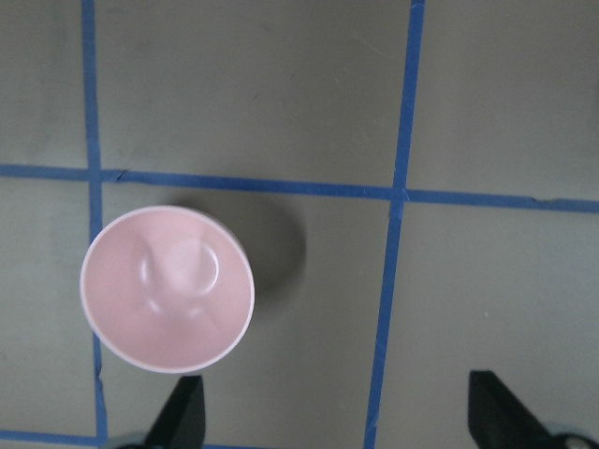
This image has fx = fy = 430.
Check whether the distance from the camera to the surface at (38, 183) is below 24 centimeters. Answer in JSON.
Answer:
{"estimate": false}
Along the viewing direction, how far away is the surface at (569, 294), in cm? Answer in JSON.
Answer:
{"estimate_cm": 35.0}
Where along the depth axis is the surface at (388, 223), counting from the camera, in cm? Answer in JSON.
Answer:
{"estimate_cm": 34.0}
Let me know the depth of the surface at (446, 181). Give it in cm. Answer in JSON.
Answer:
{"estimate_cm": 33.2}
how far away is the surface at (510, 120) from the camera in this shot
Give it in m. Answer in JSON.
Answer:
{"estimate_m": 0.322}
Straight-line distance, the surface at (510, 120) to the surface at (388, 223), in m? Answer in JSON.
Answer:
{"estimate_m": 0.117}
